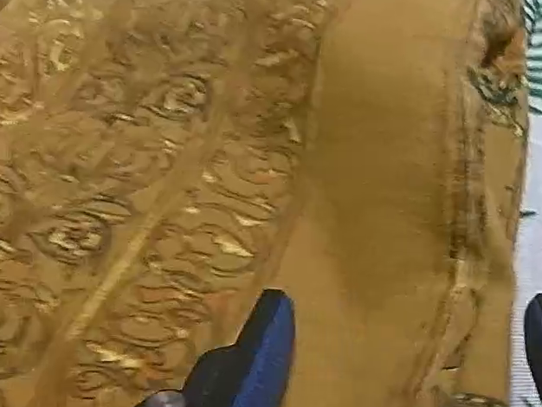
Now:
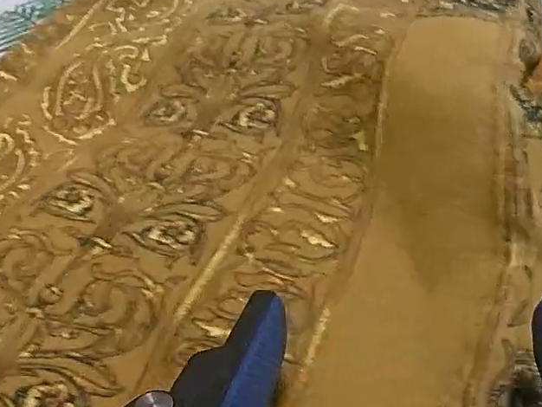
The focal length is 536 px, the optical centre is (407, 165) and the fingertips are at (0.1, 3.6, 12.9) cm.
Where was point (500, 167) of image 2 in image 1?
[449, 167]
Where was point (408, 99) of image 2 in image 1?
[347, 81]
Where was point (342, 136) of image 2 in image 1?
[272, 123]
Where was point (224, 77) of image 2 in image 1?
[155, 54]
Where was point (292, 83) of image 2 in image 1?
[225, 61]
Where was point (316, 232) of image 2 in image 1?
[233, 238]
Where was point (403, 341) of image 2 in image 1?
[320, 378]
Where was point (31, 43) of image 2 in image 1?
out of view
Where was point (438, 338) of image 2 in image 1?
[361, 376]
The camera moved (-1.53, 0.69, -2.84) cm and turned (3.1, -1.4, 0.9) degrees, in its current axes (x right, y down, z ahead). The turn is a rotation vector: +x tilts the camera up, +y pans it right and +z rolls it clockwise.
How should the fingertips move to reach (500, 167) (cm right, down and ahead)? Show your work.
In image 1: (449, 167)
Lens distortion: small
Without the rotation = (449, 167) rotated by (-3.1, 1.4, -0.9) degrees = (463, 195)
Disparity in x = 463 - 500 = -37 px
Pixels from centre = 463 - 407 = 56 px
Depth = (focal length * move right - pixels from centre * move ahead) / disparity = (536 * (-1.53) - 56 * (-2.84)) / (-37) = (-820.08 - (-159.04)) / (-37) = -661.04 / (-37) = 17.9 cm
Right of the camera = (x - centre x) * depth / focal length = (500 - 407) * 17.9 / 536 = 3.1 cm
Down from the camera = (y - centre y) * depth / focal length = (167 - 165) * 17.9 / 536 = 0.1 cm
Offset = (right, down, depth) - fingertips = (3.1, 0.1, 17.9) - (0.1, 3.6, 12.9) = (3.0, -3.5, 5.0) cm
Between the fingers? no
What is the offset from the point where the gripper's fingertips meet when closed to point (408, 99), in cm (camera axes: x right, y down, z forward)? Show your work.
In image 1: (347, 81)
Lens distortion: small
Without the rotation = (347, 81) rotated by (-3.1, 1.4, -0.9) degrees = (360, 111)
Disparity in x = 360 - 408 = -48 px
Pixels from centre = 360 - 407 = -47 px
Depth = (focal length * move right - pixels from centre * move ahead) / disparity = (536 * (-1.53) - (-47) * (-2.84)) / (-48) = (-820.08 - 133.48) / (-48) = -953.56 / (-48) = 19.9 cm
Right of the camera = (x - centre x) * depth / focal length = (408 - 407) * 19.9 / 536 = 0.0 cm
Down from the camera = (y - centre y) * depth / focal length = (99 - 165) * 19.9 / 536 = -2.5 cm
Offset = (right, down, depth) - fingertips = (0.0, -2.5, 19.9) - (0.1, 3.6, 12.9) = (-0.1, -6.1, 7.0) cm
Between the fingers? no
